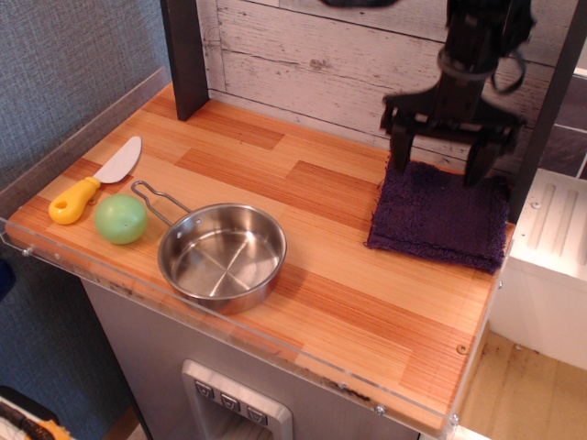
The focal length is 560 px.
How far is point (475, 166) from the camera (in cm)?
43.0
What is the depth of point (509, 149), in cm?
42.1
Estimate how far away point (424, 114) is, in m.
0.412
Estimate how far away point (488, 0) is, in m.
0.312
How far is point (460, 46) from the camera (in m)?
0.366
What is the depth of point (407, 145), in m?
0.433
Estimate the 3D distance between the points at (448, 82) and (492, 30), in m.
0.049
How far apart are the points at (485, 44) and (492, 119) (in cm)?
7.1
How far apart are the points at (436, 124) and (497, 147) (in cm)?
4.9
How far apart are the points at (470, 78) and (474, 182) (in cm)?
10.2
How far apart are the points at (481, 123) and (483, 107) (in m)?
0.019
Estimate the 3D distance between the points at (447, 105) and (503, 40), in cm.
6.4
